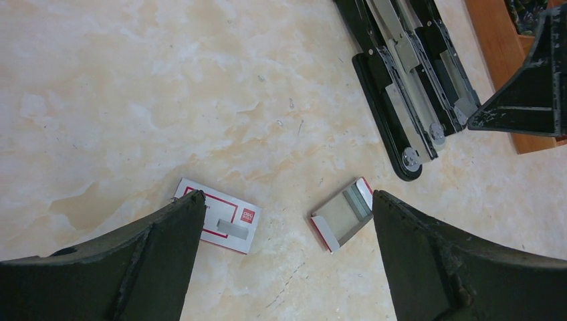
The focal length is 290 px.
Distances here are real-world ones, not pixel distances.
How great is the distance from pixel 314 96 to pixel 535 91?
19.4 cm

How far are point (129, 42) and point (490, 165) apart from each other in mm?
466

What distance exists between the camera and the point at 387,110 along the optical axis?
329 mm

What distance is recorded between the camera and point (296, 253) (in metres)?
0.255

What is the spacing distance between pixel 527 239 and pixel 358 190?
307mm

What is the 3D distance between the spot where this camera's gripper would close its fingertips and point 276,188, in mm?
112

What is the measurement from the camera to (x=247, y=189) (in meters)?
0.249

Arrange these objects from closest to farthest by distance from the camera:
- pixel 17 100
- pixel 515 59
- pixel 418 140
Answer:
pixel 17 100, pixel 418 140, pixel 515 59

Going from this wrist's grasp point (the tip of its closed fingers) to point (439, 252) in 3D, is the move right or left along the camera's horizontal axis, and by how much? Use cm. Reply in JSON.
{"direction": "right", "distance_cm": 4.4}

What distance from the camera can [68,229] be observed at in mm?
190

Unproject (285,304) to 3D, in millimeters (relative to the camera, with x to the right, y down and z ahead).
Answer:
(-3, 121, 241)

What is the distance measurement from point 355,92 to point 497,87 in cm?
29.1

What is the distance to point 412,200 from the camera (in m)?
0.329

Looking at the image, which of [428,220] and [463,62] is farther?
[463,62]

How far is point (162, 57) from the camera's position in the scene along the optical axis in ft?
0.793

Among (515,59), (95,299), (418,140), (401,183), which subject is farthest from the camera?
(515,59)

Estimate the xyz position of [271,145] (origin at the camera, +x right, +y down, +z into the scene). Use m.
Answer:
(-0.015, -0.014, 0.268)

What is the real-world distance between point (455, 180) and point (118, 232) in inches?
15.27

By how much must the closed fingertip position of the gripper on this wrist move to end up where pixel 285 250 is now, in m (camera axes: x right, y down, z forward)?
(-0.002, 0.059, 0.102)

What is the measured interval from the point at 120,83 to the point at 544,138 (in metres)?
0.541

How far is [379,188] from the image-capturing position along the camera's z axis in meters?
0.311

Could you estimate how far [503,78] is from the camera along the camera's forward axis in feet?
1.466

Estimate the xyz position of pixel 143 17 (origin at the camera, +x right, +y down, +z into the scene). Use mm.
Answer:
(-123, -121, 242)

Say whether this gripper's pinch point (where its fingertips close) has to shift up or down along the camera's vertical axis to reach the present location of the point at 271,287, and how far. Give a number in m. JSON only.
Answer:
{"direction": "down", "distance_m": 0.086}

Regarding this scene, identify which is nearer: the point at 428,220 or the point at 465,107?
the point at 428,220

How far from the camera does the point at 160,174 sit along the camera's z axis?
0.727ft
